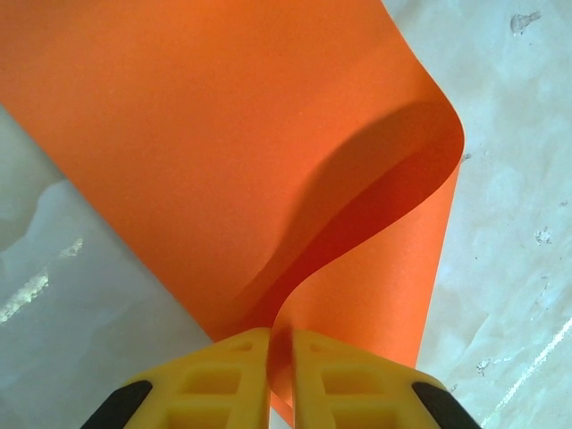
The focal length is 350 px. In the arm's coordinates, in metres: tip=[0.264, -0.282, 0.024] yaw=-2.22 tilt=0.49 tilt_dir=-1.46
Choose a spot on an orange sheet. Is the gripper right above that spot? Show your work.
Orange sheet: at (266, 147)
Where the gripper would land: (283, 345)
Offset right in the image ≈ -0.001 m
Offset up in the image ≈ 0.053 m
Image right, in the arm's axes = (cos(yaw), sin(yaw)) = (cos(-2.22), sin(-2.22)) = (-0.605, -0.797)
Image up, in the arm's axes = (-sin(yaw), cos(yaw)) = (0.797, -0.605)
Move = offset right × image right + offset up × image up = -0.001 × (-0.605, -0.797) + 0.053 × (0.797, -0.605) = (0.043, -0.031) m
Target = tip + move = (0.264, -0.282) + (0.043, -0.031) = (0.307, -0.313) m
Length of the move = √(0.043² + (-0.031)²) = 0.053 m
Lined up (within 0.02 m)? 0.053 ≥ 0.02, so no
